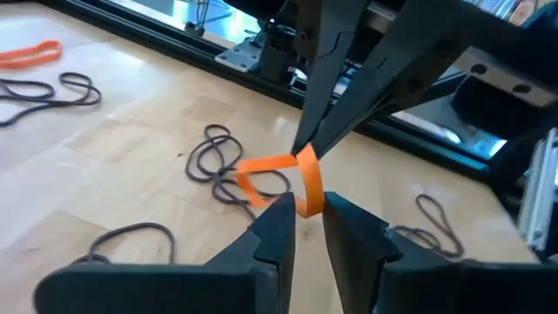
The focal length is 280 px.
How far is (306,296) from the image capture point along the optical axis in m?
0.186

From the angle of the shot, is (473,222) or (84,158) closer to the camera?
(84,158)

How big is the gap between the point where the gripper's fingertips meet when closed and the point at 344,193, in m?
0.190

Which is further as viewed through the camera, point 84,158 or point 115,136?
point 115,136

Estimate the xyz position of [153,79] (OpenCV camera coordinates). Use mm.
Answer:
(-159, -99, 347)

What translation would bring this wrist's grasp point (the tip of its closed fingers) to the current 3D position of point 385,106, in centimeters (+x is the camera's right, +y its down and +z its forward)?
(4.6, -4.8, 4.3)

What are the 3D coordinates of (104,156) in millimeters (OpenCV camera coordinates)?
(-142, -3, 225)

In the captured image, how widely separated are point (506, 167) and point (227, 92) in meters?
0.399

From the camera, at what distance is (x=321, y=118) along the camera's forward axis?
0.106m

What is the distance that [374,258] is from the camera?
0.061 m

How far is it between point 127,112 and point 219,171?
0.397ft

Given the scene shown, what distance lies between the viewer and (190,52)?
0.403 metres

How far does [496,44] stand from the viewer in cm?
12.3

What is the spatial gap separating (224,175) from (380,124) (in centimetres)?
26.6

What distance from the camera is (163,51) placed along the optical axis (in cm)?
41.1

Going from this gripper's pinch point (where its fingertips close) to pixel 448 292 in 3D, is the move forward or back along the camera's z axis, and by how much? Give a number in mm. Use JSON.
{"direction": "back", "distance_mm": 72}

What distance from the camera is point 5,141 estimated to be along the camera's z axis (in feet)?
0.675

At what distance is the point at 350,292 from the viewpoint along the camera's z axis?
0.247 ft

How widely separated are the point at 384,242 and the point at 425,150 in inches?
15.38

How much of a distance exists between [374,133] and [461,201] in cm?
14.1

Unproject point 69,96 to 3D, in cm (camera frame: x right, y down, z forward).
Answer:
(-20.6, -6.2, 27.1)

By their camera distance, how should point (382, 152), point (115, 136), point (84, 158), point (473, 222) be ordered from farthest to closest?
1. point (382, 152)
2. point (473, 222)
3. point (115, 136)
4. point (84, 158)

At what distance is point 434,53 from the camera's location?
0.386 ft

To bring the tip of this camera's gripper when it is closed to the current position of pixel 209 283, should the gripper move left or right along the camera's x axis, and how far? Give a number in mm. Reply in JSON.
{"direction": "left", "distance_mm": 19}

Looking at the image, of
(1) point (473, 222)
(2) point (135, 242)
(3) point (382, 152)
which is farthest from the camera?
(3) point (382, 152)

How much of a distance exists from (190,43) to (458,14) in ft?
1.399
